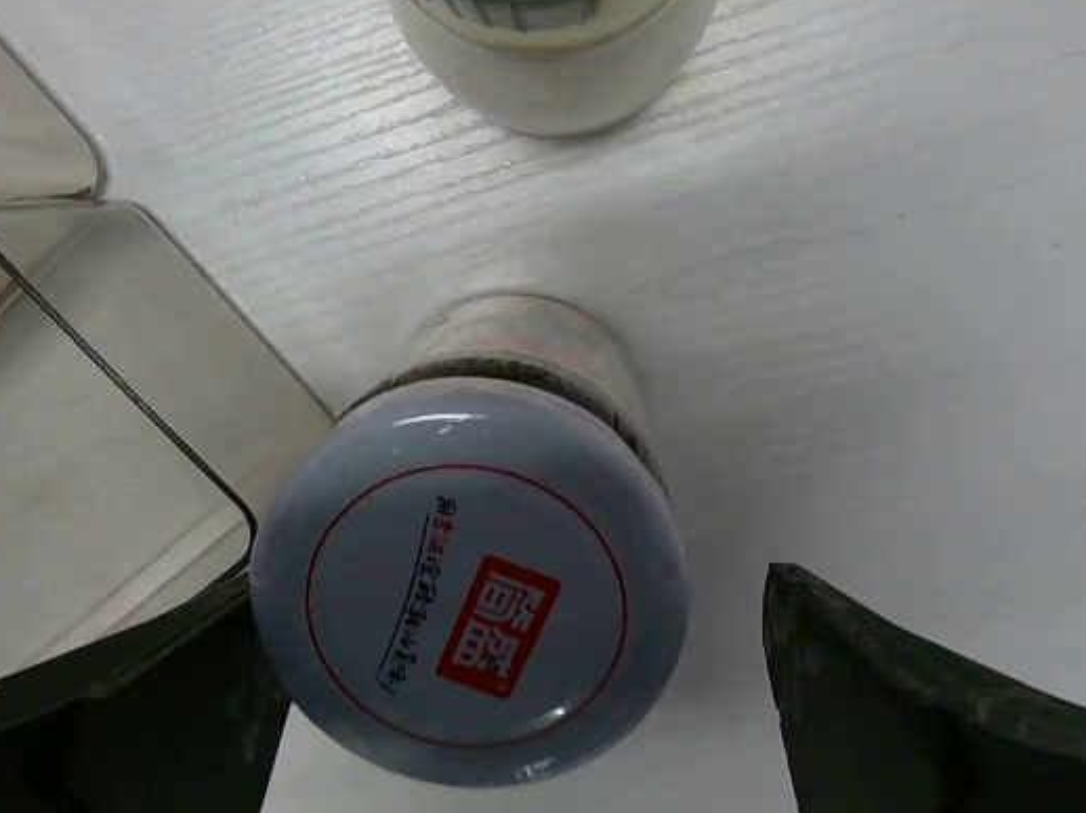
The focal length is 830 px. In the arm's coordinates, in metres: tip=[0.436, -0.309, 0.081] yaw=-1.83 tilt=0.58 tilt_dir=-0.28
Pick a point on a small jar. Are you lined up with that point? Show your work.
Small jar: pixel (557, 53)
Where the gripper would land: (532, 579)
Offset right in the picture ≈ 0.005 m
Offset up in the picture ≈ 0.081 m
Picture right, in the arm's axes = (cos(yaw), sin(yaw)) = (cos(-1.83), sin(-1.83)) = (-0.256, -0.967)
Picture up, in the arm's axes = (-sin(yaw), cos(yaw)) = (0.967, -0.256)
Move = offset right × picture right + offset up × picture up = 0.005 × (-0.256, -0.967) + 0.081 × (0.967, -0.256) = (0.077, -0.026) m
New position = tip + move = (0.436, -0.309) + (0.077, -0.026) = (0.513, -0.335) m
Distance to move = √(0.077² + (-0.026)²) = 0.081 m
Lined up (within 0.02 m)? 0.081 ≥ 0.02, so no
